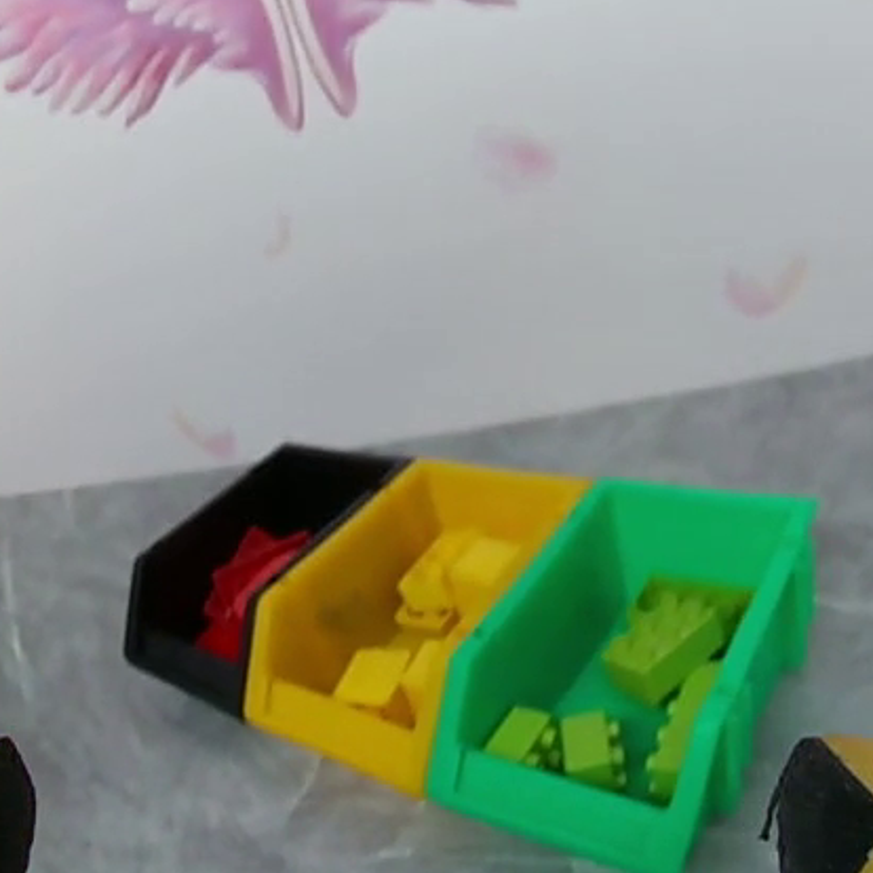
Q1. How much do the fingers need to go left or right to get in line with the green container located at 722,542?
[A] right by 15.7 centimetres [B] left by 15.7 centimetres
A1. [A]

Q2. Need the left-right offset of the yellow container located at 386,561 wrt the fingertips. Give it in centimeters.
A2. left by 0.7 centimetres

Q3. What is the depth gap between the gripper fingertips and the green container located at 722,542, along the approach direction only?
[A] 26.3 centimetres [B] 16.7 centimetres
A3. [A]

Q4. What's the along-axis gap between the gripper tips and the yellow container located at 386,561?
[A] 33.0 centimetres [B] 68.5 centimetres
A4. [A]

